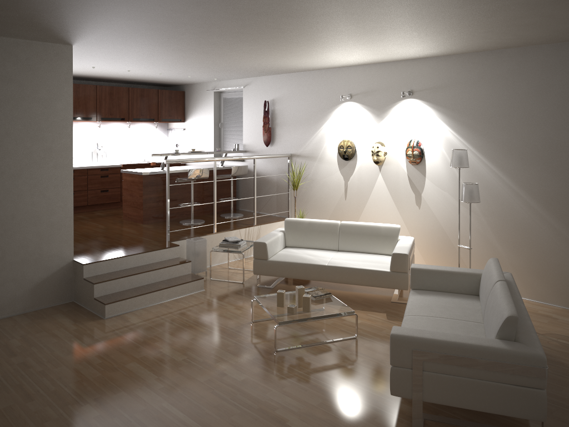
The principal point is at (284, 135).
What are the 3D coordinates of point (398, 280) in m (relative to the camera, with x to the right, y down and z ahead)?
(1.20, 1.53, 5.14)

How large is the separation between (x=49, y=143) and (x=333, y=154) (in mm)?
3855

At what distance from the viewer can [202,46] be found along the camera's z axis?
537 cm

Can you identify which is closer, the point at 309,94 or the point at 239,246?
the point at 239,246

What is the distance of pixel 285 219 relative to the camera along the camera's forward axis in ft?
20.6

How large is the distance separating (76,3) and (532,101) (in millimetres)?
4630

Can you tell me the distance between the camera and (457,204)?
19.5 feet

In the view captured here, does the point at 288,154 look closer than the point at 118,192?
Yes

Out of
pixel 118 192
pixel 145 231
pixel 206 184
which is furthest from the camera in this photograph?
pixel 118 192

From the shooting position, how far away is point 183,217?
311 inches

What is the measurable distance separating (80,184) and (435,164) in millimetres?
5884

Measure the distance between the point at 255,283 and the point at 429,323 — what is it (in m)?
2.70

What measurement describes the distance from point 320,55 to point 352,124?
1415 mm

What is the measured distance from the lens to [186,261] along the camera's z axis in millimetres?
5839

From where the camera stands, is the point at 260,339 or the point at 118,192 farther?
the point at 118,192

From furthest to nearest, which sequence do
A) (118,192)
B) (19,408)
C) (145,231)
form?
(118,192) > (145,231) > (19,408)

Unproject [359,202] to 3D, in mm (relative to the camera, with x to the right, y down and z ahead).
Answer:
(1067, 956, 6944)

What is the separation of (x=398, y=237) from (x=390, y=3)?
3192mm

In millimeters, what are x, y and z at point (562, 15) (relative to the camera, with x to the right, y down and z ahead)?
(2247, -969, 3939)

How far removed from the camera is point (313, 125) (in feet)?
24.7

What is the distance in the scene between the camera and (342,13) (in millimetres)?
3846

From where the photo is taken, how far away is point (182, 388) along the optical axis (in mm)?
3535

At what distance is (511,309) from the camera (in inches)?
121
